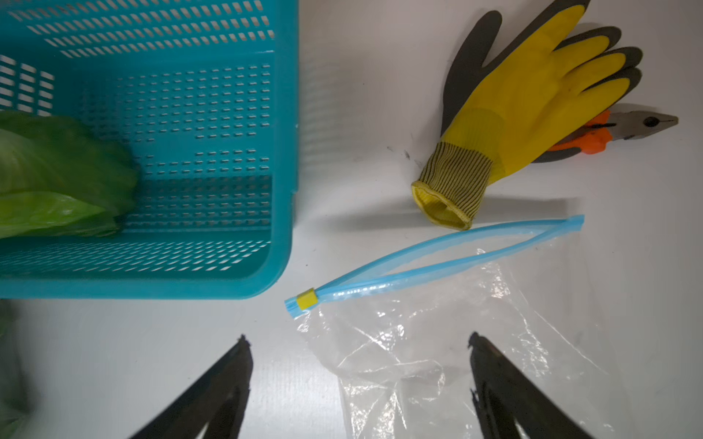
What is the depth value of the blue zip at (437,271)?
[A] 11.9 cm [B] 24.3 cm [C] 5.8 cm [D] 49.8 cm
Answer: B
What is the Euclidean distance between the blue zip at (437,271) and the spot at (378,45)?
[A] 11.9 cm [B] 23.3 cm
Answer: B
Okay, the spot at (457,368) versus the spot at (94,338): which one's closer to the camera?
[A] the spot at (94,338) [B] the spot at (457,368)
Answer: B
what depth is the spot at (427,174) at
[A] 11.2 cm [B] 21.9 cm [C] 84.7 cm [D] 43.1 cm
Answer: B
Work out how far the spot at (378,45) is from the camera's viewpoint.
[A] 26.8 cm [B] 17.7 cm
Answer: A
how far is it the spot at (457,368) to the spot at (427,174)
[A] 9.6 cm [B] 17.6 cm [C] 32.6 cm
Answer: B
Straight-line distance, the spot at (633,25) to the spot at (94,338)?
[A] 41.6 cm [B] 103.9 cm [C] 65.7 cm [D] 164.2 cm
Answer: C
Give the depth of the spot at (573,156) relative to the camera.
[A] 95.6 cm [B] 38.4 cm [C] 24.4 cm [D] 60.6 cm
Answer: C
